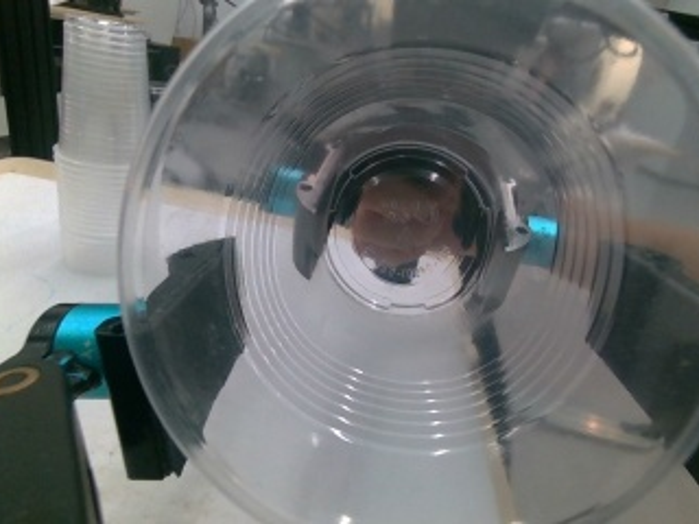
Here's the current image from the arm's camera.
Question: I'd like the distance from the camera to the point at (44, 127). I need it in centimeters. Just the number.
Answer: 118.1

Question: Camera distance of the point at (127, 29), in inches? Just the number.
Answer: 12.8

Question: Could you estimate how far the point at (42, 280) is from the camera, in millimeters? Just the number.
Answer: 365

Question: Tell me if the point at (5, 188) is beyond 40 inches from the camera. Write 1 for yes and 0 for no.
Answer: 0

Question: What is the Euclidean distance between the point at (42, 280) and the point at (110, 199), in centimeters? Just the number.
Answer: 8.1

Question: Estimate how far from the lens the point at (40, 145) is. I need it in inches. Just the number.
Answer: 46.7

